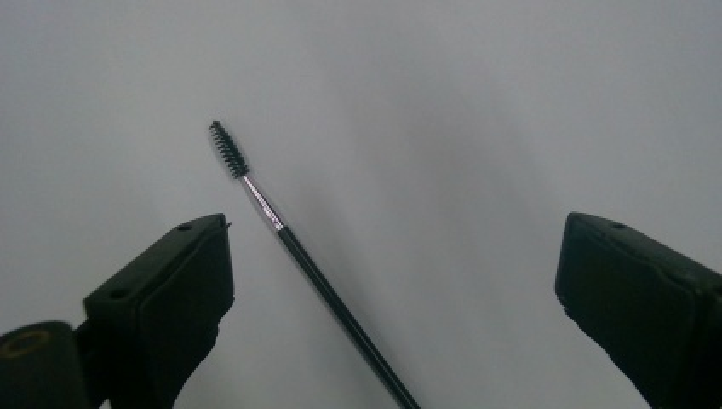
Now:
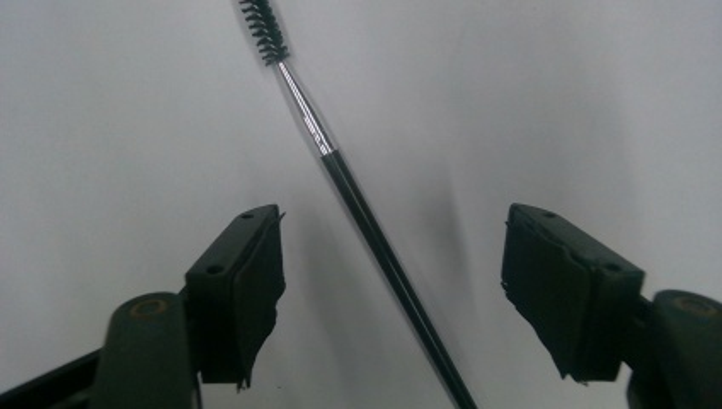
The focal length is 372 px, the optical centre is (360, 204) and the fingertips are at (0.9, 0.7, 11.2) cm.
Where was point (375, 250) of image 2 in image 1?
[326, 299]
